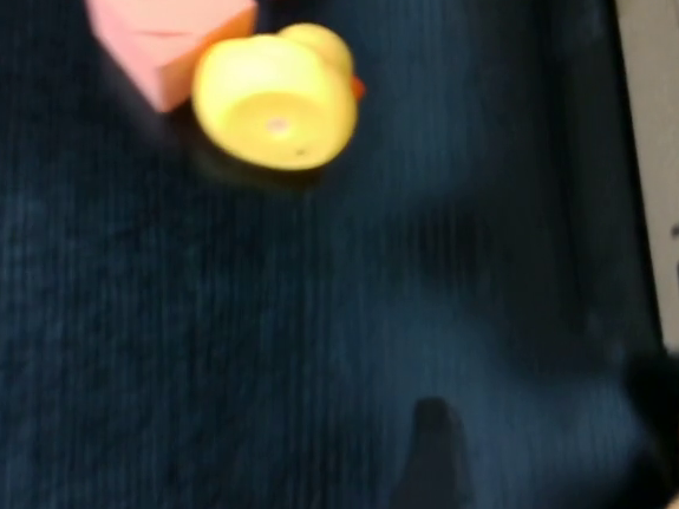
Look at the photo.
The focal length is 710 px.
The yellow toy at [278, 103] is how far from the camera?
~0.216 m
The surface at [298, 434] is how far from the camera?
~0.227 m
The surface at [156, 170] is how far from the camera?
~0.235 m
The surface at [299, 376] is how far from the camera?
~0.231 m
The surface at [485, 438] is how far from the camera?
~0.242 m
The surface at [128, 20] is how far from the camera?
~0.213 m
